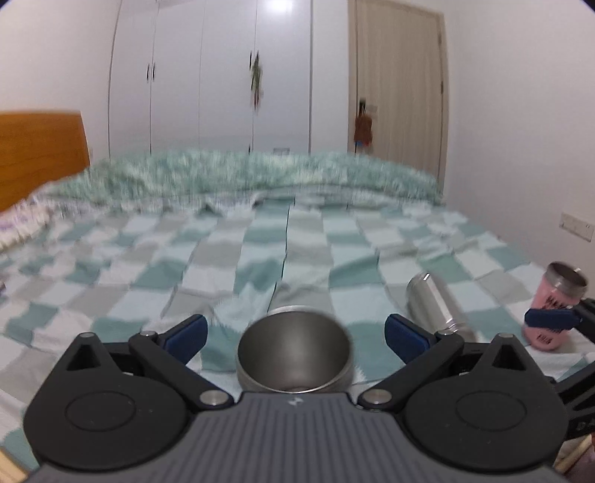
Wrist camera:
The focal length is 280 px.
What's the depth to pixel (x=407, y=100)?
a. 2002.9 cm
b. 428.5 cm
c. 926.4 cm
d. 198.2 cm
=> d
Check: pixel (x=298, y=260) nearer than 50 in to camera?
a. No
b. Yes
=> b
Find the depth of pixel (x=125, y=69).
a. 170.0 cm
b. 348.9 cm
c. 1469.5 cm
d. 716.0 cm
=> a
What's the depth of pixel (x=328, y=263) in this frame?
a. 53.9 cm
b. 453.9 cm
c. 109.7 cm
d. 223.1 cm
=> a
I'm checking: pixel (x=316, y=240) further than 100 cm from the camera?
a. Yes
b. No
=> b
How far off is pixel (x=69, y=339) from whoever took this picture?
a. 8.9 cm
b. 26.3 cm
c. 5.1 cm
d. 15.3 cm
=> b
